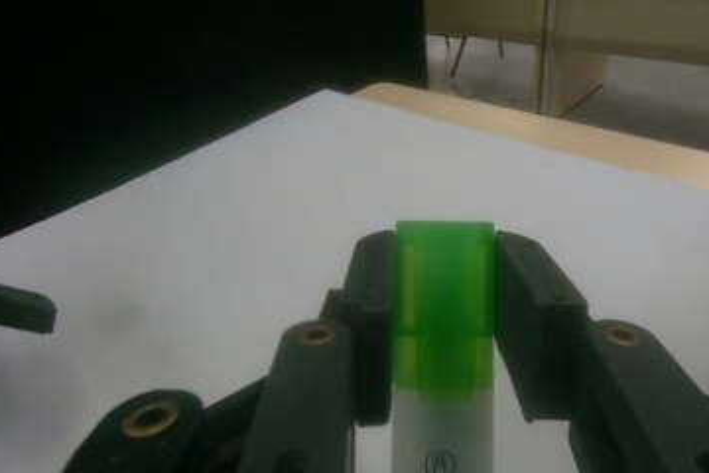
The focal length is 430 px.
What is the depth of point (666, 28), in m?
1.27
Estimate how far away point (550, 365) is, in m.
0.07
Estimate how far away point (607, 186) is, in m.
0.33
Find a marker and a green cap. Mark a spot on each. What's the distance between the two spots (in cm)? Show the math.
Marker: at (442, 424), depth: about 9.0 cm
Green cap: at (444, 249), depth: about 9.2 cm
Gap in the image plane: about 3.7 cm
Depth gap = 9.2 - 9.0 = 0.2 cm
Total distance = sqrt(gap in the image plane^2 + depth gap^2) = sqrt(3.7^2 + 0.2^2) = 3.7 cm
